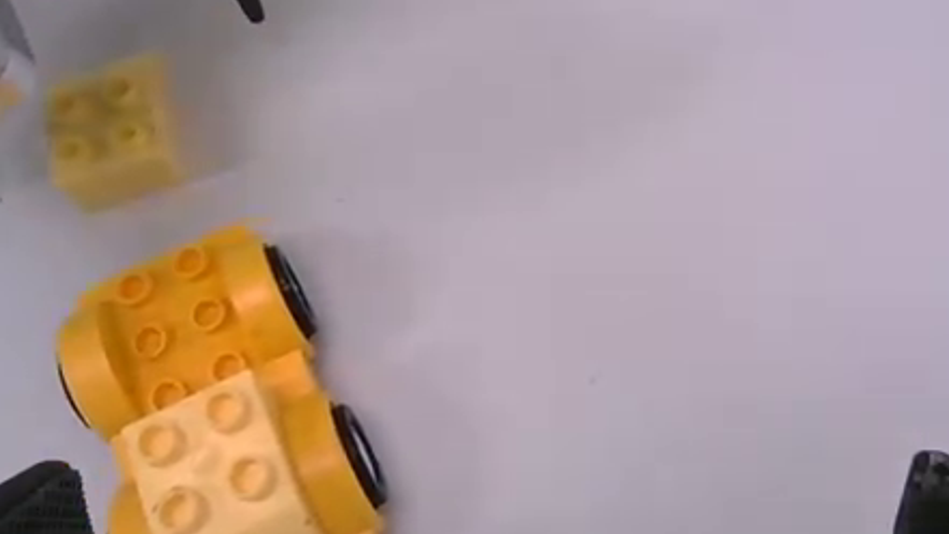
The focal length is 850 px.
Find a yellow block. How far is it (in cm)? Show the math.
Pixel: (119, 132)
Edges: (95, 71), (127, 199)
Size in the image = √((127 - 95)² + (199 - 71)²) = 132 px
True size ≈ 4.0 cm
Distance = focal length · true size / size in the image = 850 · 4.0 / 132 = 25.8 cm
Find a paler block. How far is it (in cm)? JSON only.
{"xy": [227, 498], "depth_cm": 17.8}
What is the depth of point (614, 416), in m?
0.222
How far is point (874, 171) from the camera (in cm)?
24.9
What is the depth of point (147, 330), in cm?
21.1
